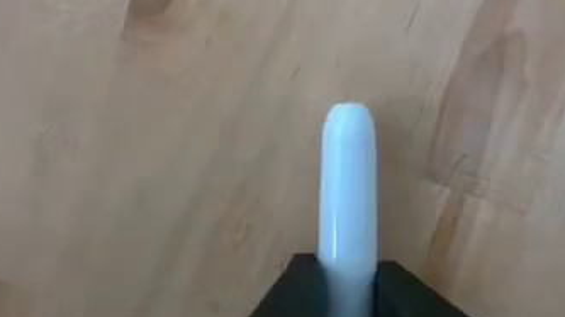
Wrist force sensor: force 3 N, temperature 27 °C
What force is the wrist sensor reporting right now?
The wrist sensor is reporting a force of 3 N.
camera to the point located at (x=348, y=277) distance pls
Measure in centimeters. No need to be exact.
10 cm
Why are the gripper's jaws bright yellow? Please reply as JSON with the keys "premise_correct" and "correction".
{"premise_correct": false, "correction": "The jaws are dark, close to black, not bright yellow."}
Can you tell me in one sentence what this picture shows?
A smooth, pale rod with a blunt, rounded end sits between dark gripper jaws in front of a wooden surface.
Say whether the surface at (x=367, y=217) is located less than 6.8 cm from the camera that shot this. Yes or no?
No
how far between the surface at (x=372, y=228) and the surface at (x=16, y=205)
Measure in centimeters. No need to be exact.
7 cm
